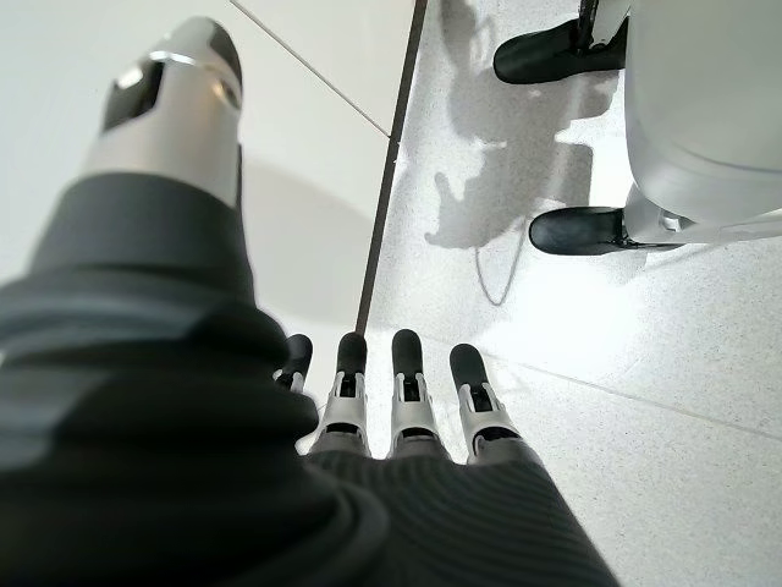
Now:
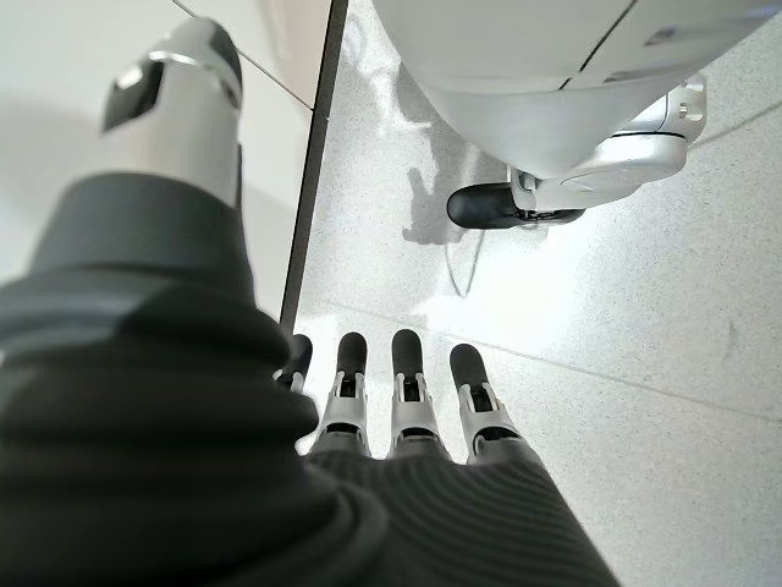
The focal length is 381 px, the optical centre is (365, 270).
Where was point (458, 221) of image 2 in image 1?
[541, 246]
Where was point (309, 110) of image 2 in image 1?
[386, 138]
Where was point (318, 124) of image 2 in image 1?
[392, 150]
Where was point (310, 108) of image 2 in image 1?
[388, 135]
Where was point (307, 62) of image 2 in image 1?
[386, 91]
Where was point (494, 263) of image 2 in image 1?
[583, 292]
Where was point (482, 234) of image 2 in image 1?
[568, 260]
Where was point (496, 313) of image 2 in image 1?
[586, 347]
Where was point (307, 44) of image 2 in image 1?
[386, 73]
